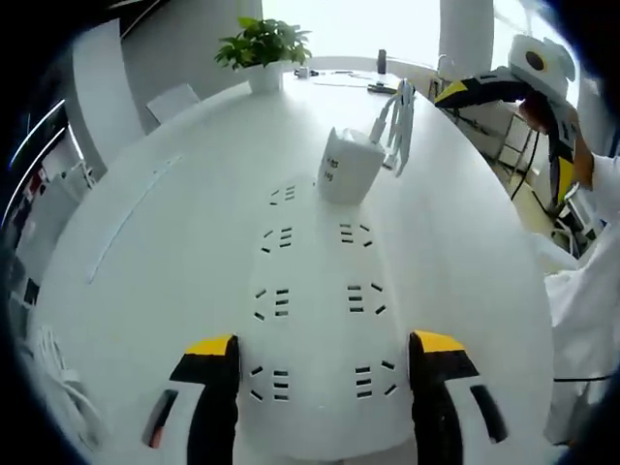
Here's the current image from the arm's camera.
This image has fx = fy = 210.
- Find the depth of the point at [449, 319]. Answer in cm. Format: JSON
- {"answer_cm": 11.9}
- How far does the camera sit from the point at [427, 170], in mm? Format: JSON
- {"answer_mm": 230}
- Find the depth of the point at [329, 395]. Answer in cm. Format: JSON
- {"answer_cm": 7.5}
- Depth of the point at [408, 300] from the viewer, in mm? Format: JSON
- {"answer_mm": 132}
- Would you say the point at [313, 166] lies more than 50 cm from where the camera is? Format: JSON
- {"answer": false}
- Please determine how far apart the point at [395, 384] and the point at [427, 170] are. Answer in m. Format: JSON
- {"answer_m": 0.246}
